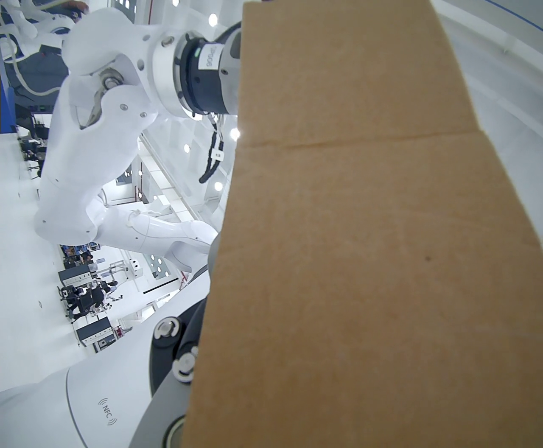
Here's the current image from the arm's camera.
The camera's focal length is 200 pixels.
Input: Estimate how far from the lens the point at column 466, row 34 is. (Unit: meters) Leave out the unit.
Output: 2.682
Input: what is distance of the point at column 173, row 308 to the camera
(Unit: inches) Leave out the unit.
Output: 15.3
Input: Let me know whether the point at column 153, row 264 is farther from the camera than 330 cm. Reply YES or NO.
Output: YES
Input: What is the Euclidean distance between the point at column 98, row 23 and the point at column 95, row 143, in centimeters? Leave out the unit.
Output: 10.6
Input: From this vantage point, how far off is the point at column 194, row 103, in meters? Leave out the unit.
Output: 0.178
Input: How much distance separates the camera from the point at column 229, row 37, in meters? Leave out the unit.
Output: 0.141
